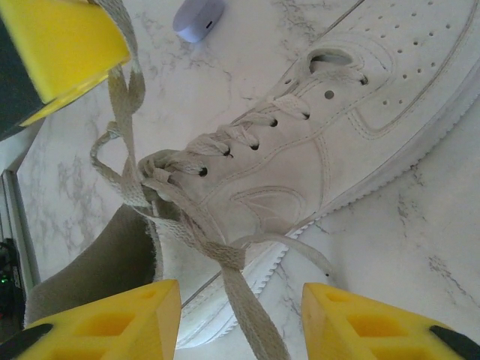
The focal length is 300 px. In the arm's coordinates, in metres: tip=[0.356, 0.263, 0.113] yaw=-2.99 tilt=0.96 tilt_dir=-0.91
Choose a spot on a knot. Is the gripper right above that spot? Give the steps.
Knot: at (229, 256)
Going straight down, the gripper lands at: (259, 296)
Gap right in the picture ≈ -0.013 m
Gap up in the picture ≈ 0.014 m
Picture right, in the arm's axes = (cos(yaw), sin(yaw)) = (cos(-2.99), sin(-2.99)) = (-0.989, -0.151)
Picture up, in the arm's axes = (-sin(yaw), cos(yaw)) = (0.151, -0.989)
Move = gap right × picture right + gap up × picture up = -0.013 × (-0.989, -0.151) + 0.014 × (0.151, -0.989) = (0.015, -0.012) m
Goal = tip + move = (0.356, 0.263) + (0.015, -0.012) = (0.371, 0.251) m
Distance to move = √(0.015² + (-0.012)²) = 0.019 m
Lined up (within 0.02 m)? 0.019 < 0.02, so yes
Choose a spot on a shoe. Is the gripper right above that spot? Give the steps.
Shoe: at (361, 108)
Going straight down, the gripper lands at: (259, 296)
Gap right in the picture ≈ 0.039 m
Gap up in the picture ≈ 0.074 m
Picture right, in the arm's axes = (cos(yaw), sin(yaw)) = (cos(-2.99), sin(-2.99)) = (-0.989, -0.151)
Picture up, in the arm's axes = (-sin(yaw), cos(yaw)) = (0.151, -0.989)
Move = gap right × picture right + gap up × picture up = 0.039 × (-0.989, -0.151) + 0.074 × (0.151, -0.989) = (-0.027, -0.079) m
Goal = tip + move = (0.356, 0.263) + (-0.027, -0.079) = (0.329, 0.184) m
Distance to move = √((-0.027)² + (-0.079)²) = 0.083 m
Lined up (within 0.02 m)? 0.083 ≥ 0.02, so no
